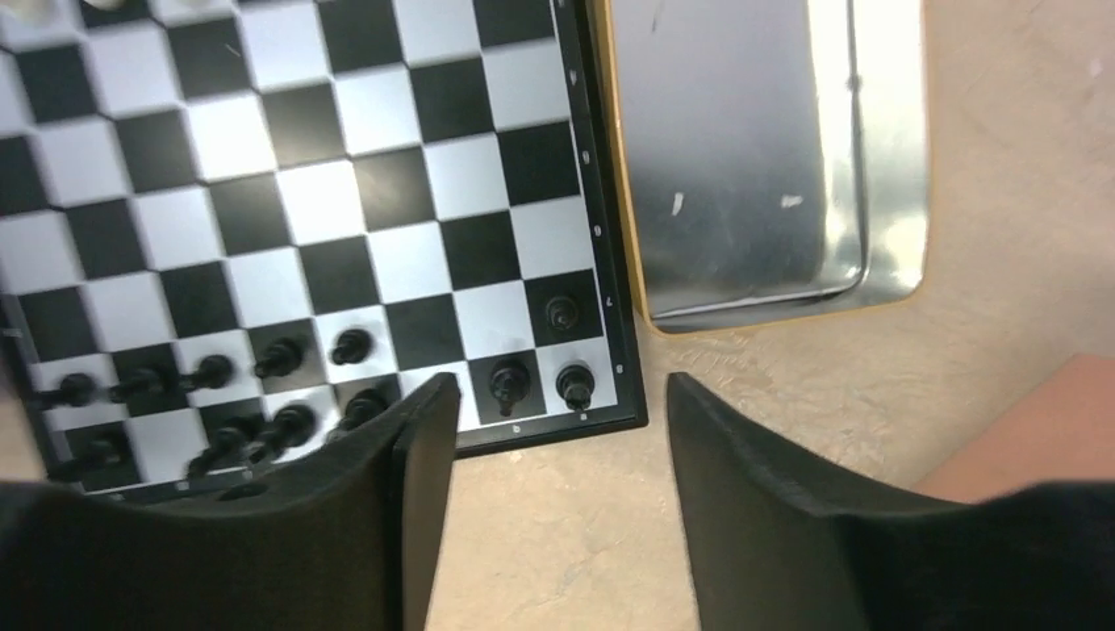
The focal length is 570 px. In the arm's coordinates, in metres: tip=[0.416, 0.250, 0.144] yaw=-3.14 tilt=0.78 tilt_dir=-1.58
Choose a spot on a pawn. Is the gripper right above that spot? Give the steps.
Pawn: at (75, 391)
Where the gripper would land: (562, 331)
Gap right in the picture ≈ -0.215 m
Gap up in the picture ≈ -0.025 m
Picture right, in the arm's axes = (cos(yaw), sin(yaw)) = (cos(-3.14), sin(-3.14)) = (-1.000, -0.002)
Picture up, in the arm's axes = (-sin(yaw), cos(yaw)) = (0.002, -1.000)
Move = gap right · picture right + gap up · picture up = -0.215 · (-1.000, -0.002) + (-0.025) · (0.002, -1.000) = (0.215, 0.025) m
Target = tip + move = (0.416, 0.250) + (0.215, 0.025) = (0.631, 0.275) m
Distance to move = √(0.215² + 0.025²) = 0.216 m
Lined up (within 0.02 m)? 0.216 ≥ 0.02, so no
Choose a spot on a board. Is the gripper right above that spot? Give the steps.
Board: at (304, 170)
Where the gripper would land: (562, 331)
Gap right in the picture ≈ -0.109 m
Gap up in the picture ≈ 0.070 m
Picture right, in the arm's axes = (cos(yaw), sin(yaw)) = (cos(-3.14), sin(-3.14)) = (-1.000, -0.002)
Picture up, in the arm's axes = (-sin(yaw), cos(yaw)) = (0.002, -1.000)
Move = gap right · picture right + gap up · picture up = -0.109 · (-1.000, -0.002) + 0.070 · (0.002, -1.000) = (0.109, -0.070) m
Target = tip + move = (0.416, 0.250) + (0.109, -0.070) = (0.525, 0.180) m
Distance to move = √(0.109² + (-0.070)²) = 0.130 m
Lined up (within 0.02 m)? 0.130 ≥ 0.02, so no
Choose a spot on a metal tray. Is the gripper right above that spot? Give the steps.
Metal tray: at (764, 92)
Where the gripper would land: (562, 331)
Gap right in the picture ≈ 0.092 m
Gap up in the picture ≈ 0.107 m
Picture right, in the arm's axes = (cos(yaw), sin(yaw)) = (cos(-3.14), sin(-3.14)) = (-1.000, -0.002)
Picture up, in the arm's axes = (-sin(yaw), cos(yaw)) = (0.002, -1.000)
Move = gap right · picture right + gap up · picture up = 0.092 · (-1.000, -0.002) + 0.107 · (0.002, -1.000) = (-0.092, -0.107) m
Target = tip + move = (0.416, 0.250) + (-0.092, -0.107) = (0.324, 0.143) m
Distance to move = √((-0.092)² + (-0.107)²) = 0.141 m
Lined up (within 0.02 m)? 0.141 ≥ 0.02, so no
